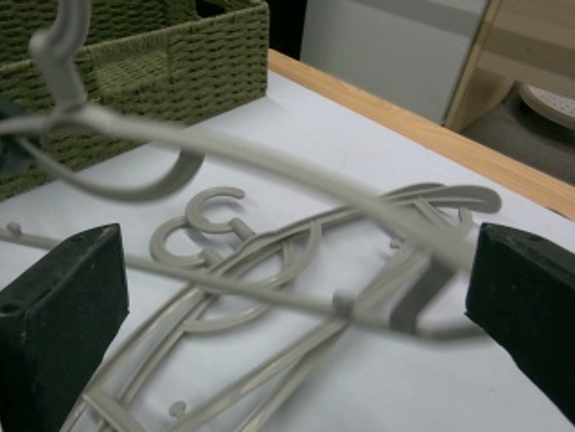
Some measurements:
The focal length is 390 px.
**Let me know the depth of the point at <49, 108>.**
~13.9 in.

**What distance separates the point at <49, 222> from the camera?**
~13.8 in.

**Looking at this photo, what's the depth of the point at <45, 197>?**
~14.8 in.

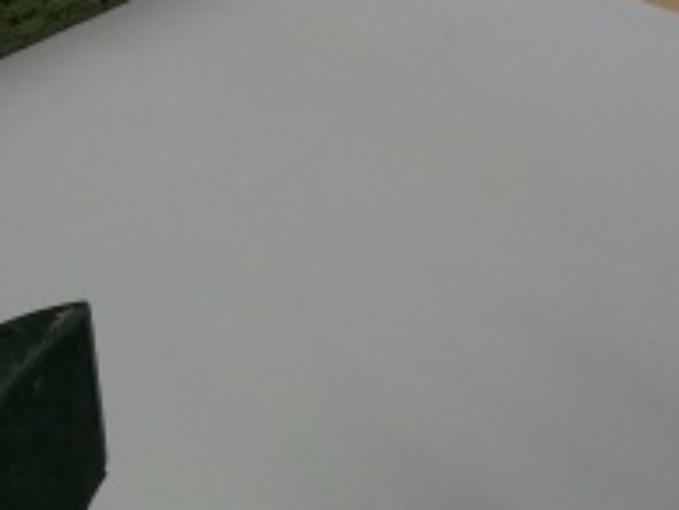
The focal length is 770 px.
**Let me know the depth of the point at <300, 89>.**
~14.9 in.

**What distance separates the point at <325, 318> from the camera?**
~10.7 in.

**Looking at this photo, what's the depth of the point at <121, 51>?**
~16.5 in.

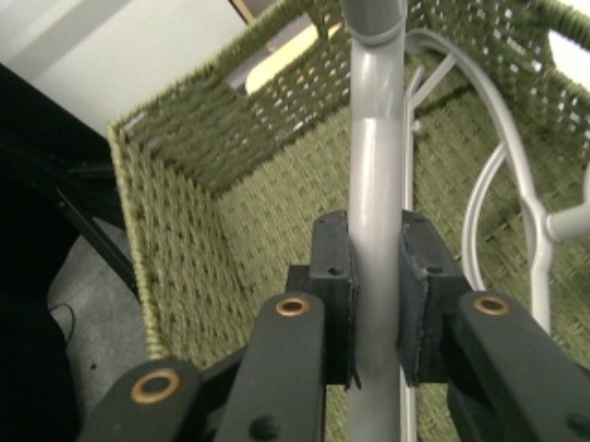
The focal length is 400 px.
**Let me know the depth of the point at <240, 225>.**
~14.2 in.

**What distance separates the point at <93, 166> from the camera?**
~47.8 in.

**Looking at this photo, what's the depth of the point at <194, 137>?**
~13.3 in.

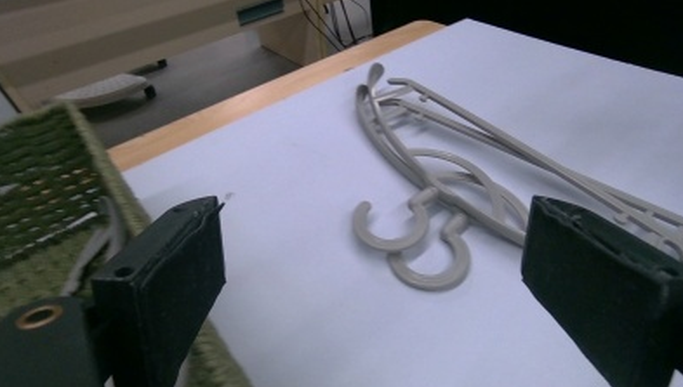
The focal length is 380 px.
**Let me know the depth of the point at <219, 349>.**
~5.6 in.

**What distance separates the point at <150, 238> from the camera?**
~3.0 in.

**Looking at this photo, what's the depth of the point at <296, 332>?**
~10.6 in.

